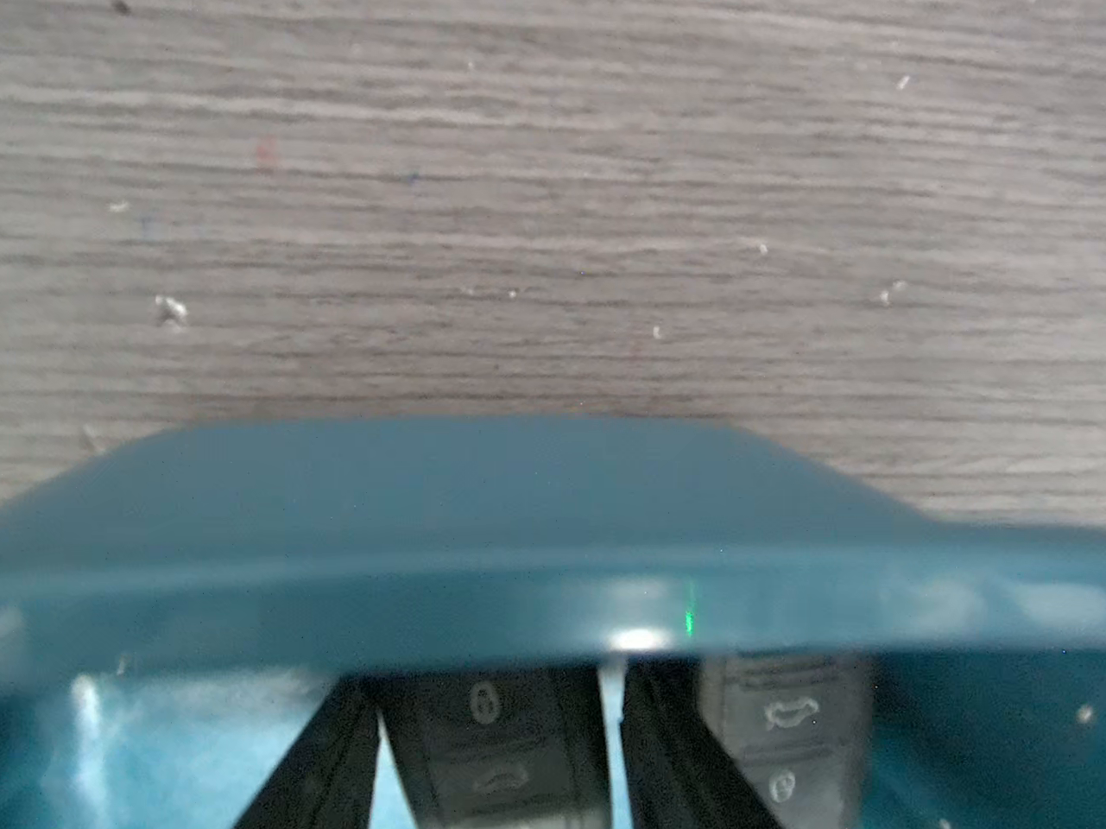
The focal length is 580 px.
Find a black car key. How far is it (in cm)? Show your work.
Position in the image: (475, 785)
Edge pixels: (402, 785), (608, 767)
Size in the image = √((608 − 402)² + (785 − 767)²) = 207 px
Real size ≈ 3.0 cm
Depth = focal length × real size / size in the image = 580 × 3.0 / 207 = 8.4 cm
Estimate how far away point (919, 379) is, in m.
0.100
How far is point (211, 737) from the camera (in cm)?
10.0
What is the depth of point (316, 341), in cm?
8.9
